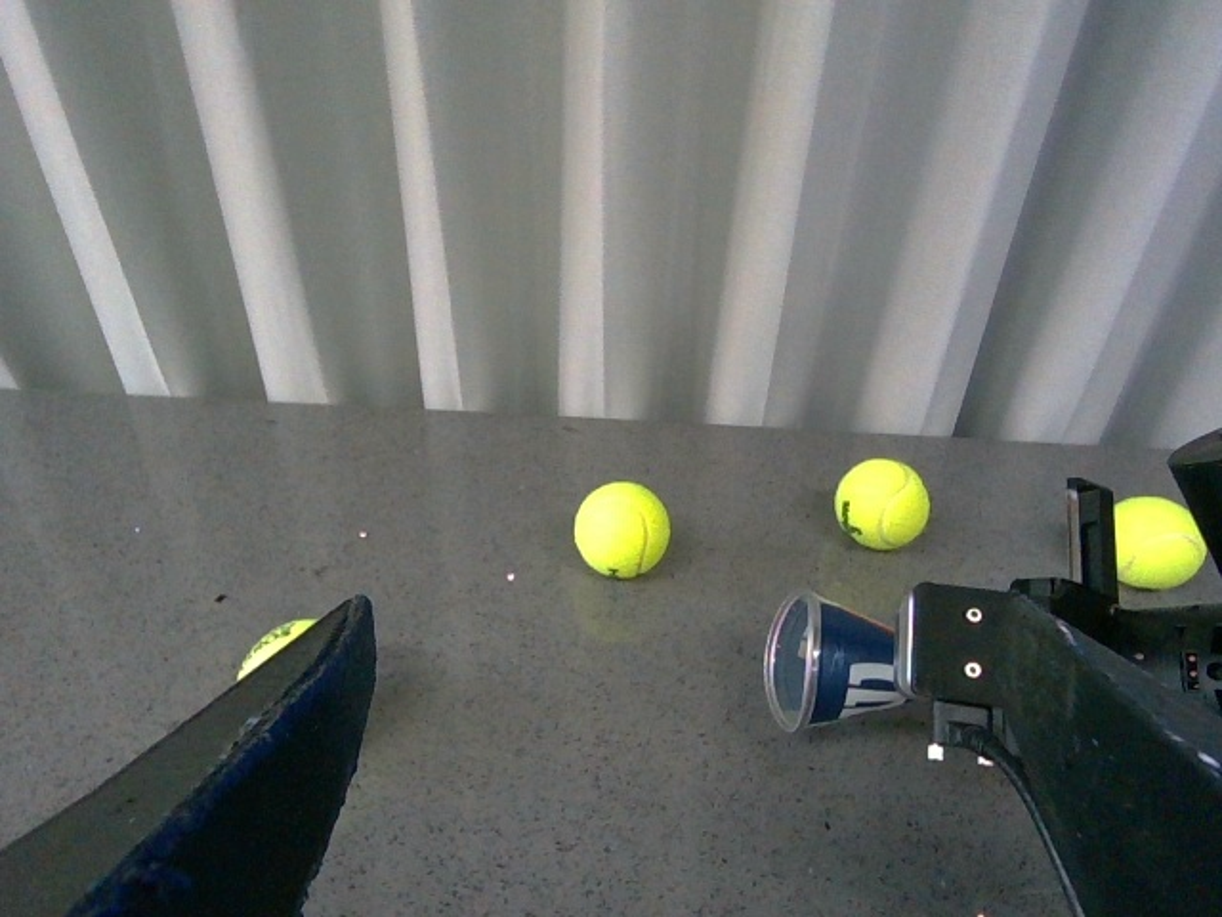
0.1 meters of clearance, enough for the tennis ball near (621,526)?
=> yep
